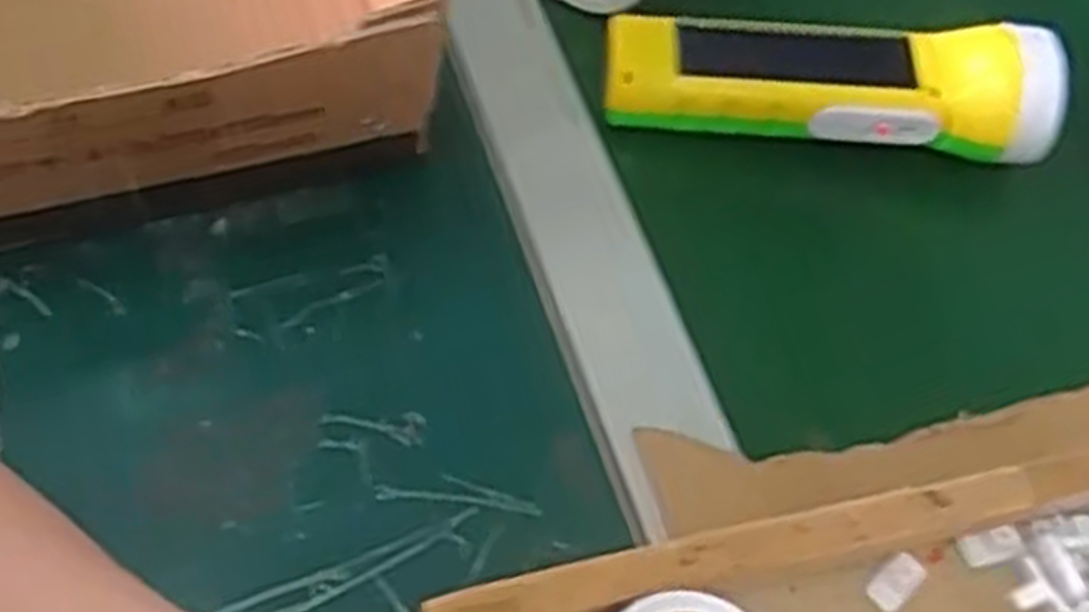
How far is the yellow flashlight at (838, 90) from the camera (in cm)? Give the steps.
Endpoints: (602, 87), (1070, 93)
True size ~ 18.0 cm
Apparent size = sqrt((1070 - 602)**2 + (93 - 87)**2) = 468 px
Focal length ~ 1250 px
Depth = focal length * true size / apparent size = 1250 * 18.0 / 468 = 48.1 cm
